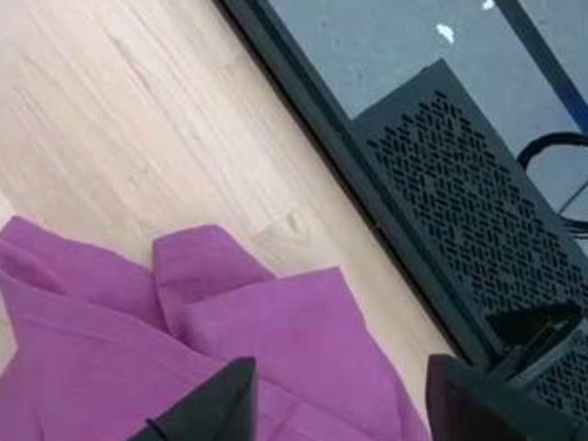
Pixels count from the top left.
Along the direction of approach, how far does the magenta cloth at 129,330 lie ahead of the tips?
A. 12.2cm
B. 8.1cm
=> A. 12.2cm
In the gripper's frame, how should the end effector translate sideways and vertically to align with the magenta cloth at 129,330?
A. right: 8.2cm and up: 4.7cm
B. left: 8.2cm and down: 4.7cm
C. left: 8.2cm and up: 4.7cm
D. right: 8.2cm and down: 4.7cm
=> B. left: 8.2cm and down: 4.7cm
